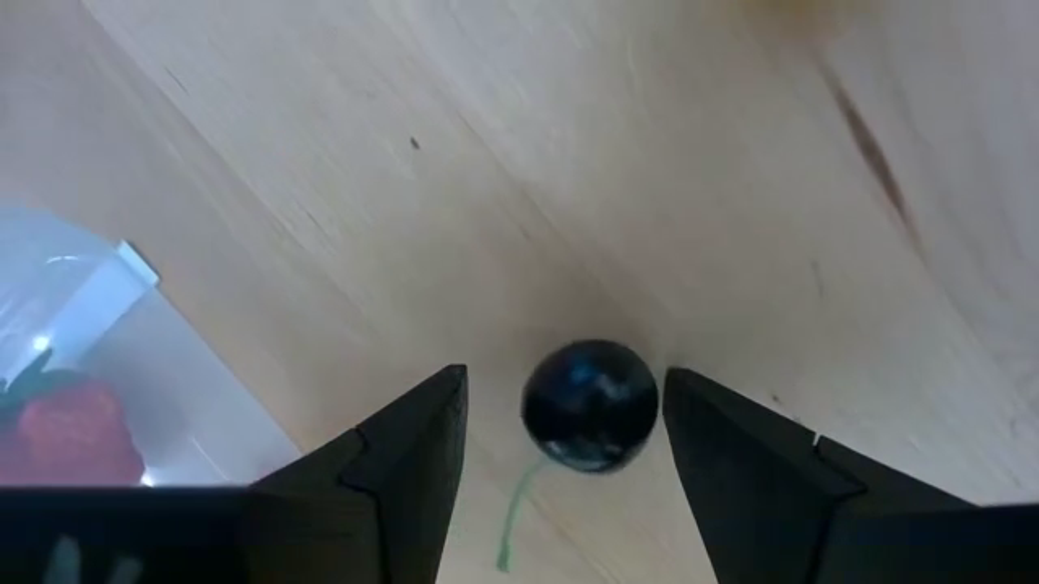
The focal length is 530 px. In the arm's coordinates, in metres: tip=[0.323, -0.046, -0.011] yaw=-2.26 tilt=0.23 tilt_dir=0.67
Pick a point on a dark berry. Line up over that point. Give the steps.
Dark berry: pixel (591, 404)
Going straight down, the gripper lands at: (572, 388)
Error right in the image ≈ 0.005 m
Error up in the image ≈ 0.007 m, ignoring height (the point only appears below the landing spot because of the viewpoint)
Image right, in the arm's axes = (cos(yaw), sin(yaw)) = (cos(-2.26), sin(-2.26)) = (-0.636, -0.772)
Image up, in the arm's axes = (-sin(yaw), cos(yaw)) = (0.772, -0.636)
Move = error right × image right + error up × image up = 0.005 × (-0.636, -0.772) + 0.007 × (0.772, -0.636) = (0.002, -0.008) m
Target = tip + move = (0.323, -0.046) + (0.002, -0.008) = (0.325, -0.054) m
Distance to move = √(0.002² + (-0.008)²) = 0.008 m
Lined up before the move (within 0.02 m)? 0.008 < 0.02, so yes
